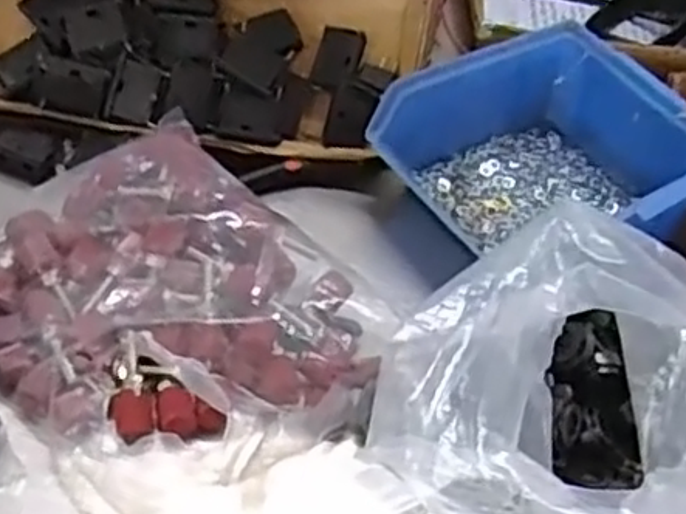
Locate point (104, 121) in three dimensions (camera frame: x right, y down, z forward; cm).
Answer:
(-12.5, -7.1, 49.7)

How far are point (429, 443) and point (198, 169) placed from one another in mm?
226

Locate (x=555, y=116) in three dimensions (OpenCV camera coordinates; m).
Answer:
(0.122, -0.081, 0.540)

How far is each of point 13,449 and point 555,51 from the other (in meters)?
0.33

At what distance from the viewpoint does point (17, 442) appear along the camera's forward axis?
38.9 centimetres

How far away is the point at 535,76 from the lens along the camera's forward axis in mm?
511

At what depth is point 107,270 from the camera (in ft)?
1.37

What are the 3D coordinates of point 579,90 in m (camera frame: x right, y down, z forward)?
(0.128, -0.090, 0.509)

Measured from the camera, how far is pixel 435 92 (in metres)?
0.48

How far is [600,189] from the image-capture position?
51.1 cm

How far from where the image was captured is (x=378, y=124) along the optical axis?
471 mm

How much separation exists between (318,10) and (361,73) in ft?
0.14

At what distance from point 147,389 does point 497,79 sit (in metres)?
0.24

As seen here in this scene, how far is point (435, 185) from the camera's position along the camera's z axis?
499mm

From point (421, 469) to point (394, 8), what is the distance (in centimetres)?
32.2

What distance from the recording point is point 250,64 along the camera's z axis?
1.628ft

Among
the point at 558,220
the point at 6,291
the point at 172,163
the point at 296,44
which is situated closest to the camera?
the point at 558,220

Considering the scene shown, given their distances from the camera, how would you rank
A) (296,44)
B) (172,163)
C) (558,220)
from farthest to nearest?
(296,44) → (172,163) → (558,220)

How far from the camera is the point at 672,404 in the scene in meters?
0.35

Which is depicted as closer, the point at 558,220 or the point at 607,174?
the point at 558,220

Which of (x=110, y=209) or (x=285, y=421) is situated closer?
(x=285, y=421)

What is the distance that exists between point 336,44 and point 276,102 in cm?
4.6

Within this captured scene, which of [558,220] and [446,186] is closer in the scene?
[558,220]
